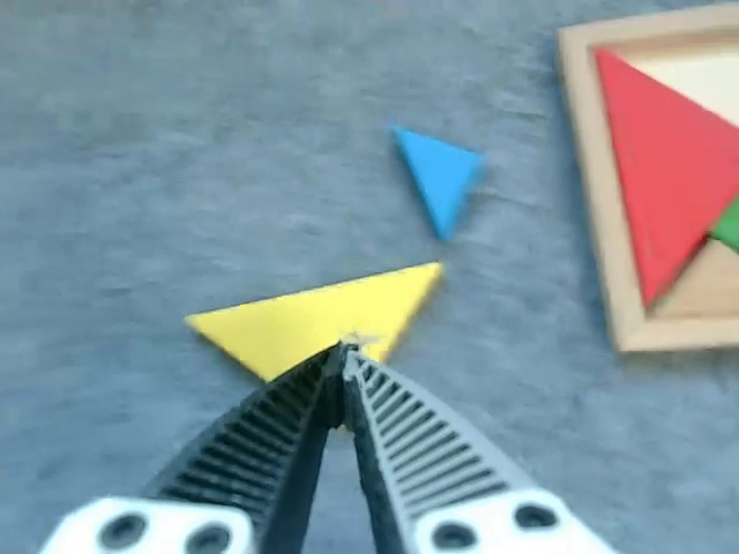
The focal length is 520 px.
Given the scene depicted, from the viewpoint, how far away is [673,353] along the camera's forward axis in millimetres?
168

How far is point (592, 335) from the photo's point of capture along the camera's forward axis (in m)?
0.17

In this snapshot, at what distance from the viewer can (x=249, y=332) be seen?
0.19 meters

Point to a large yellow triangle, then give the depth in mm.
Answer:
(319, 317), 184 mm

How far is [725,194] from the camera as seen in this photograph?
16.8cm

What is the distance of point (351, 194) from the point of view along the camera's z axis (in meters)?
0.20

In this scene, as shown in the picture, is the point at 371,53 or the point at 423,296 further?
the point at 371,53

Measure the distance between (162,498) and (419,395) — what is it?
4.7 centimetres

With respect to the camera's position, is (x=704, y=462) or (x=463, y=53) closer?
(x=704, y=462)

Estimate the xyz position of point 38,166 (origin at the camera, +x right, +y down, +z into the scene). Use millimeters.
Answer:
(-143, -48, 226)

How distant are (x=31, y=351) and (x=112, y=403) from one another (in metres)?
0.04

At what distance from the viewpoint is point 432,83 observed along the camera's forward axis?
0.20m

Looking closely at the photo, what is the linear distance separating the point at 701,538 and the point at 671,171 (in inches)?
4.50

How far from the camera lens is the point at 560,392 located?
0.17 m

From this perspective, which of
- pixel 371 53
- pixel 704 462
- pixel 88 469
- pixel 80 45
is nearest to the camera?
pixel 704 462

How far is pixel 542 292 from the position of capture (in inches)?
7.08

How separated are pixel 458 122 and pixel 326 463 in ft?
0.44

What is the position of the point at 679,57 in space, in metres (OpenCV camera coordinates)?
(0.113, -0.081, 0.191)
